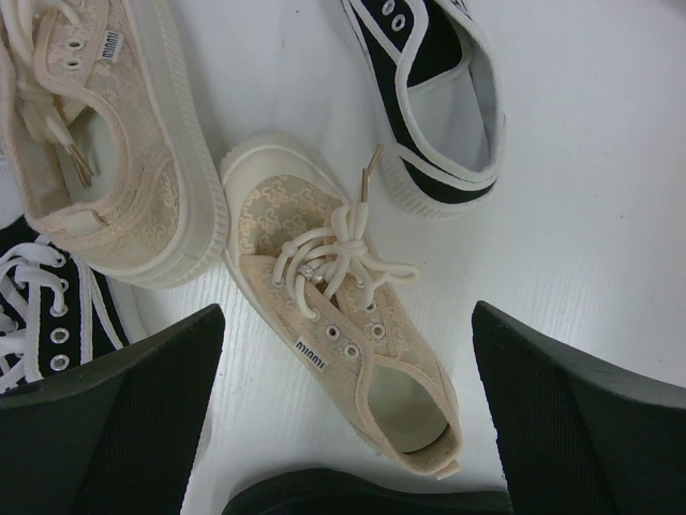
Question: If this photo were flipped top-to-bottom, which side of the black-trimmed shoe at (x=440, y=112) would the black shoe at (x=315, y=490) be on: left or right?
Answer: Left

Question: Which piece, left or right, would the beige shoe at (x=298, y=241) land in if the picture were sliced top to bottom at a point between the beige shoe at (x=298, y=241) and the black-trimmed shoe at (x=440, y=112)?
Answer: Left

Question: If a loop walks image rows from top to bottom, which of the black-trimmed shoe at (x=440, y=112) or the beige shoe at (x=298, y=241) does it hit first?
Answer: The black-trimmed shoe

